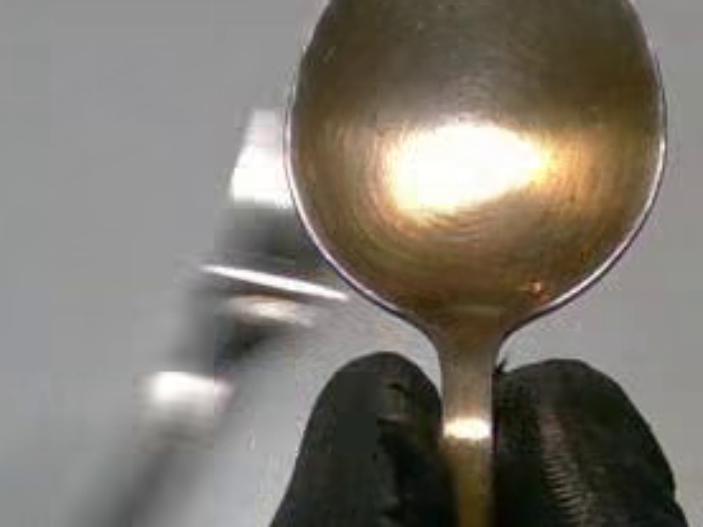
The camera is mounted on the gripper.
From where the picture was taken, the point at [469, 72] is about 11.8cm away.
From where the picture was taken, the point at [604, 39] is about 11.8cm away.
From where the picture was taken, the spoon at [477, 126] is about 11.7cm away.
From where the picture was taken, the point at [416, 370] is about 10.0cm away.
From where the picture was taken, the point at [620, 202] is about 11.5cm away.
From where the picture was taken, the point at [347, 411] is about 8.7cm away.
